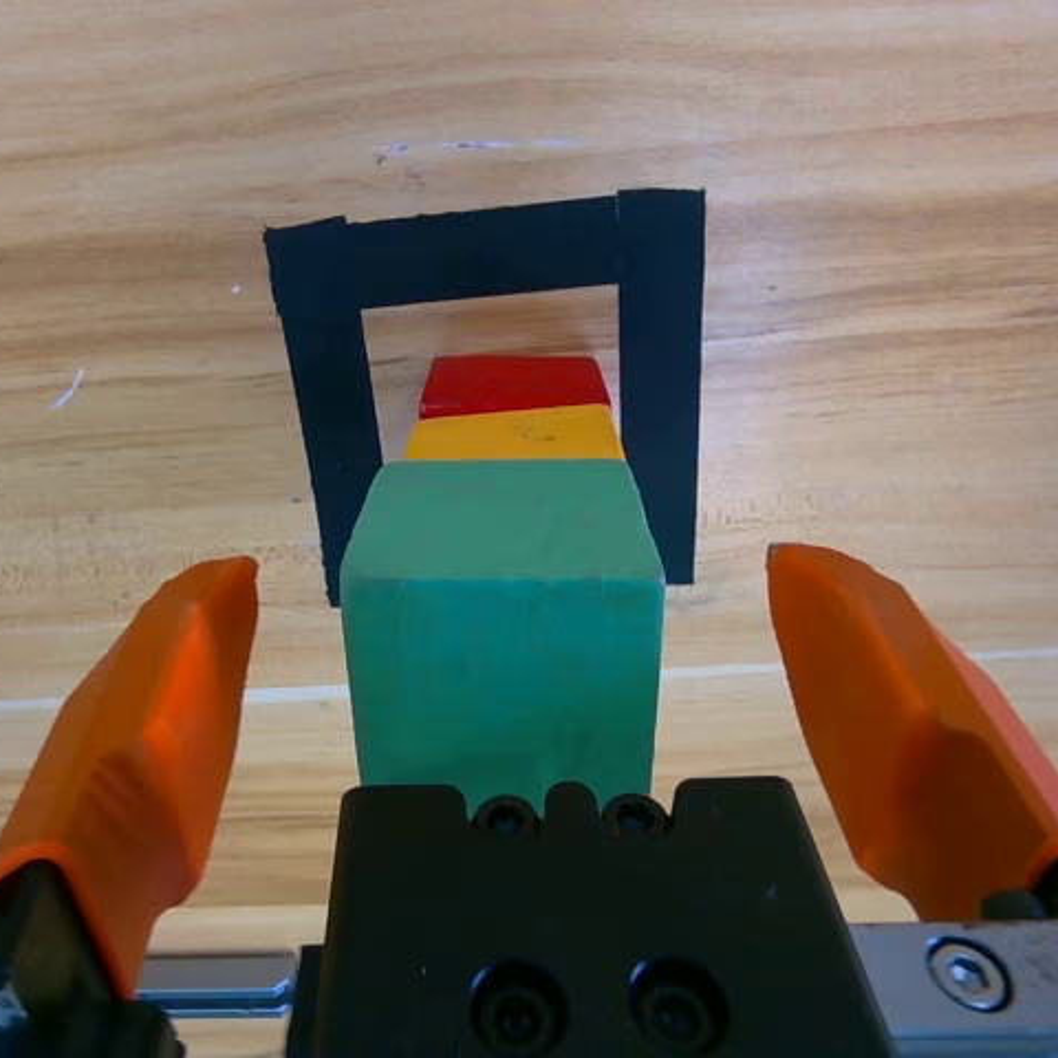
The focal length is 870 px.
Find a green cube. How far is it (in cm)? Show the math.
Location: (505, 629)
Edge pixels: (344, 635), (660, 635)
Size in the image = 660 − 344 = 316 px
Physical size ≈ 4.0 cm
Depth = focal length × physical size ÷ size in the image = 870 × 4.0 ÷ 316 = 11.0 cm
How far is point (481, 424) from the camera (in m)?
0.17
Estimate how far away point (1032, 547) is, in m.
0.23
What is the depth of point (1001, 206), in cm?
19.4
